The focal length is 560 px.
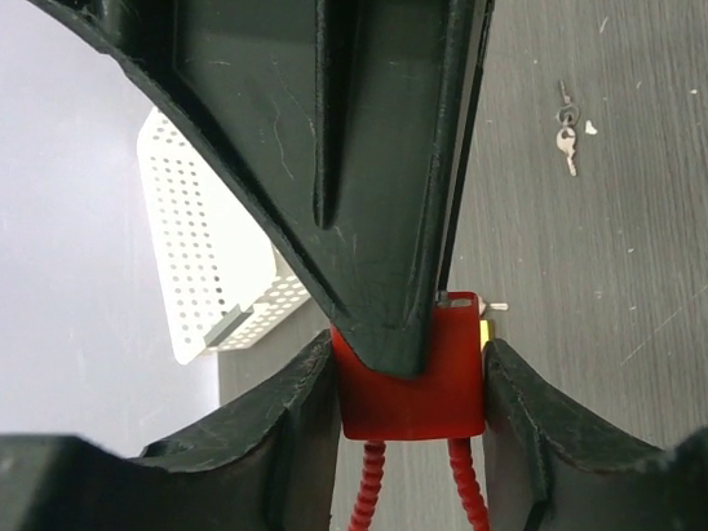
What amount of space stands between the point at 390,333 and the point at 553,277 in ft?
0.908

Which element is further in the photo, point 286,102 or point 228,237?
point 228,237

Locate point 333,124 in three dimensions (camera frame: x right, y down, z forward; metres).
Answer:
(-0.003, -0.025, 0.100)

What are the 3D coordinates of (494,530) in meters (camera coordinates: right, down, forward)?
(0.028, 0.053, 0.108)

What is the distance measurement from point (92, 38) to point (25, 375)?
1.988 ft

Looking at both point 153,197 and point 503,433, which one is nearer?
point 503,433

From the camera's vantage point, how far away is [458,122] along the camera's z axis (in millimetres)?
94

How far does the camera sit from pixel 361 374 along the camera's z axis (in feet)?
0.409

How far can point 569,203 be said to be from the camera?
352 mm

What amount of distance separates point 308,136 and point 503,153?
31.7 cm

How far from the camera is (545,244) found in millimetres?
364

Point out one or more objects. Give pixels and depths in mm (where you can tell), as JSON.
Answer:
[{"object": "red padlock", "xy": [411, 402], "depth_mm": 124}, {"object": "red ribbed cable shackle", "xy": [357, 512]}, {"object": "small key", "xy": [567, 145], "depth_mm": 353}]

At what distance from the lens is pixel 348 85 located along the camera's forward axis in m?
0.099

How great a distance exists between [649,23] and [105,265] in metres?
0.599

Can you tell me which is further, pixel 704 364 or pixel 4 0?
pixel 4 0

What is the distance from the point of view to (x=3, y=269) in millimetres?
612

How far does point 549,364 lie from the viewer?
35.8cm

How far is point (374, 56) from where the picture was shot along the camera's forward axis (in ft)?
0.318
